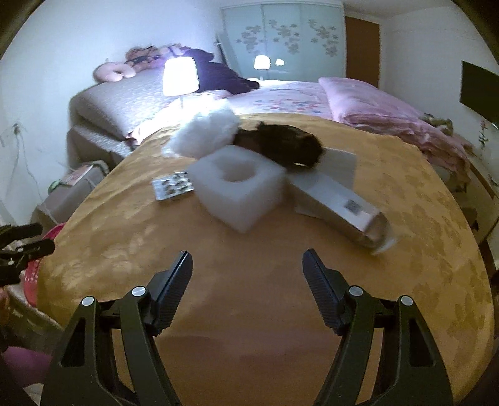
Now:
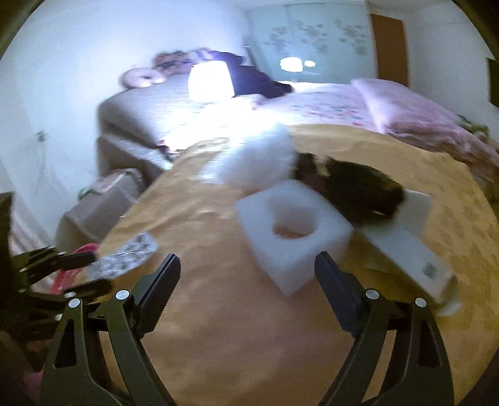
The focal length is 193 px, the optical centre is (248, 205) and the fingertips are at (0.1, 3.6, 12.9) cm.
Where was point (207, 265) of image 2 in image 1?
[161, 215]
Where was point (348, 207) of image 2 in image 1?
[277, 158]
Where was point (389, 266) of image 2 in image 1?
[314, 206]
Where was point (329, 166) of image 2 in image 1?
[260, 128]
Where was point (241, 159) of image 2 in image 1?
[191, 129]
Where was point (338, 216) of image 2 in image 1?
[270, 164]
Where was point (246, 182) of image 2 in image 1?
[198, 150]
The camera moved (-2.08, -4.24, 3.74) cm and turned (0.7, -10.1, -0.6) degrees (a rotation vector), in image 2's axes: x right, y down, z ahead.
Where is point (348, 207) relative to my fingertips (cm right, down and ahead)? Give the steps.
Same point in image 1: (277, 158)
Lens distortion: noticeable, but triangulation still works here
With the camera's turn undone = (277, 158) rotated by (-0.7, 10.1, 0.6) degrees = (313, 159)
Shift in y = 159 - 207 = -48 px
Pixels from centre = 159 - 205 = -46 px
Depth = (focal length * move down - pixels from centre * move ahead) / shift = (193 * (-4.24) - (-46) * 3.74) / (-48) = (-818.32 - (-172.04)) / (-48) = -646.28 / (-48) = 13.5 cm
Right of the camera ≈ 7.8 cm
Down from the camera ≈ 0.2 cm
Offset = (right, down, depth) - fingertips = (7.8, 0.2, 13.5) - (0.1, 3.6, 12.9) = (7.7, -3.4, 0.6) cm
Between the fingers? no
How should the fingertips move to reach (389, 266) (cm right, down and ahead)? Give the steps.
Same point in image 1: (314, 206)
Lens distortion: too large to triangulate
Estimated depth ≈ 11.4 cm
Right of the camera ≈ 11.1 cm
Down from the camera ≈ 4.7 cm
Offset = (right, down, depth) - fingertips = (11.1, 4.7, 11.4) - (0.1, 3.6, 12.9) = (11.0, 1.1, -1.5) cm
Between the fingers? no
